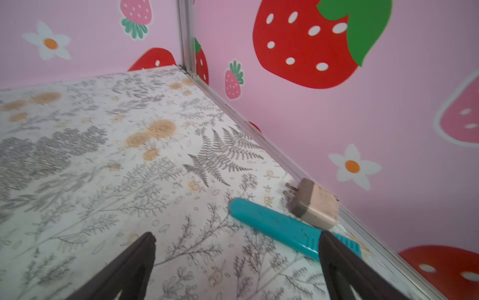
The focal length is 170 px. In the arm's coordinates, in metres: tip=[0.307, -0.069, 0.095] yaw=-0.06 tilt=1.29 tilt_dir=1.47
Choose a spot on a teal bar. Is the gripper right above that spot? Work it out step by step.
Teal bar: pixel (274, 225)
Going straight down, the gripper lands at: (223, 279)
Error right in the picture ≈ 0.052 m
Error up in the picture ≈ 0.041 m
Picture right, in the arm's axes = (cos(yaw), sin(yaw)) = (cos(-0.06), sin(-0.06)) = (0.998, -0.060)
Picture up, in the arm's axes = (-sin(yaw), cos(yaw)) = (0.060, 0.998)
Move = error right · picture right + error up · picture up = 0.052 · (0.998, -0.060) + 0.041 · (0.060, 0.998) = (0.054, 0.038) m
New position = tip + move = (0.307, -0.069) + (0.054, 0.038) = (0.361, -0.031) m
Length of the move = √(0.054² + 0.038²) = 0.066 m
Lined up (within 0.02 m)? 0.066 ≥ 0.02, so no
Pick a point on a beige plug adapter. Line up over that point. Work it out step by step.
Beige plug adapter: pixel (315, 205)
Going straight down, the gripper lands at: (223, 279)
Error right in the picture ≈ 0.099 m
Error up in the picture ≈ 0.059 m
Picture right, in the arm's axes = (cos(yaw), sin(yaw)) = (cos(-0.06), sin(-0.06)) = (0.998, -0.060)
Picture up, in the arm's axes = (-sin(yaw), cos(yaw)) = (0.060, 0.998)
Move = error right · picture right + error up · picture up = 0.099 · (0.998, -0.060) + 0.059 · (0.060, 0.998) = (0.102, 0.053) m
New position = tip + move = (0.307, -0.069) + (0.102, 0.053) = (0.409, -0.016) m
Length of the move = √(0.102² + 0.053²) = 0.115 m
Already lined up (within 0.02 m)? 0.115 ≥ 0.02, so no
